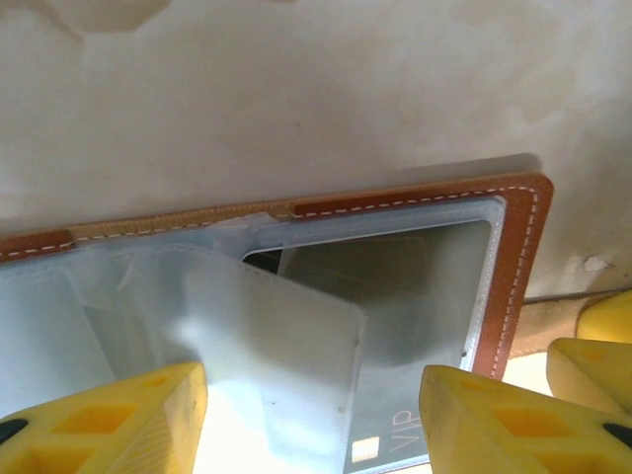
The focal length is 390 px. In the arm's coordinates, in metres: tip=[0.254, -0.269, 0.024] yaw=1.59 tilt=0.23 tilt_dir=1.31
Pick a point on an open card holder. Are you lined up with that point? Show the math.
Open card holder: pixel (515, 267)
Spot straight below the gripper: (311, 376)
Offset right in the picture ≈ 0.052 m
Offset up in the picture ≈ 0.023 m
Picture right, in the arm's axes = (cos(yaw), sin(yaw)) = (cos(1.59), sin(1.59)) = (-0.019, 1.000)
Picture up, in the arm's axes = (-sin(yaw), cos(yaw)) = (-1.000, -0.019)
Move = offset right · picture right + offset up · picture up = 0.052 · (-0.019, 1.000) + 0.023 · (-1.000, -0.019) = (-0.024, 0.052) m
Target = tip + move = (0.254, -0.269) + (-0.024, 0.052) = (0.230, -0.217) m
Distance to move = √((-0.024)² + 0.052²) = 0.057 m
Lined up (within 0.02 m)? 0.057 ≥ 0.02, so no
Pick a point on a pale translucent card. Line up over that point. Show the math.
Pale translucent card: pixel (286, 346)
Spot straight below the gripper: (311, 376)
Offset right in the picture ≈ -0.006 m
Offset up in the picture ≈ 0.010 m
Picture right, in the arm's axes = (cos(yaw), sin(yaw)) = (cos(1.59), sin(1.59)) = (-0.019, 1.000)
Picture up, in the arm's axes = (-sin(yaw), cos(yaw)) = (-1.000, -0.019)
Move = offset right · picture right + offset up · picture up = -0.006 · (-0.019, 1.000) + 0.010 · (-1.000, -0.019) = (-0.010, -0.006) m
Target = tip + move = (0.254, -0.269) + (-0.010, -0.006) = (0.244, -0.275) m
Distance to move = √((-0.010)² + (-0.006)²) = 0.012 m
Already lined up (within 0.02 m)? 0.012 < 0.02, so yes
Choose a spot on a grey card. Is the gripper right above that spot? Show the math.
Grey card: pixel (395, 446)
Spot straight below the gripper: (311, 376)
Offset right in the picture ≈ 0.026 m
Offset up in the picture ≈ -0.038 m
Picture right, in the arm's axes = (cos(yaw), sin(yaw)) = (cos(1.59), sin(1.59)) = (-0.019, 1.000)
Picture up, in the arm's axes = (-sin(yaw), cos(yaw)) = (-1.000, -0.019)
Move = offset right · picture right + offset up · picture up = 0.026 · (-0.019, 1.000) + (-0.038) · (-1.000, -0.019) = (0.038, 0.027) m
Target = tip + move = (0.254, -0.269) + (0.038, 0.027) = (0.292, -0.242) m
Distance to move = √(0.038² + 0.027²) = 0.047 m
Lined up (within 0.02 m)? 0.047 ≥ 0.02, so no
